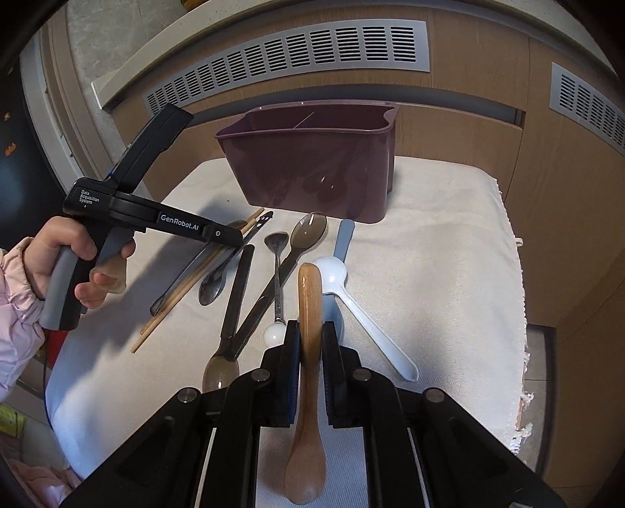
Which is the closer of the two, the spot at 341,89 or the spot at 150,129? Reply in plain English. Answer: It looks like the spot at 150,129 is nearer.
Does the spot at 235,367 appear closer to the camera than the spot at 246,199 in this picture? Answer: Yep.
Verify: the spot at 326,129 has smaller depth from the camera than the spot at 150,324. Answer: Yep.
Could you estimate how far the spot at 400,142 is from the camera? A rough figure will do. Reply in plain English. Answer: I'd say 31 cm.
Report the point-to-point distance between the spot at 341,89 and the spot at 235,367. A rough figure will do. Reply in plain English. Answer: They're about 37 cm apart.
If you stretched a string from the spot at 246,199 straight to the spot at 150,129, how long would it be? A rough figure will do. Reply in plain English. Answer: Estimated: 18 cm.
